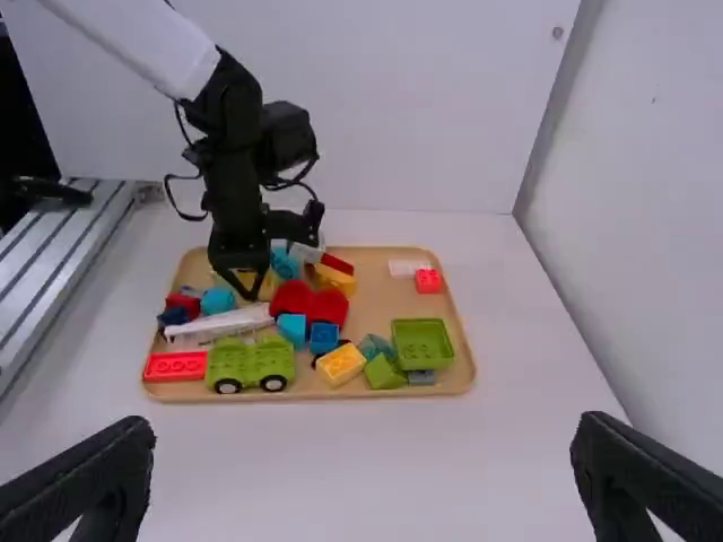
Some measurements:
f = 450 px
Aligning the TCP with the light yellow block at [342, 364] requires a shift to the left.
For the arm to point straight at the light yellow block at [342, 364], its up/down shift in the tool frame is 23 cm down.
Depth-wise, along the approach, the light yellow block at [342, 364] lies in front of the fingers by 34 cm.
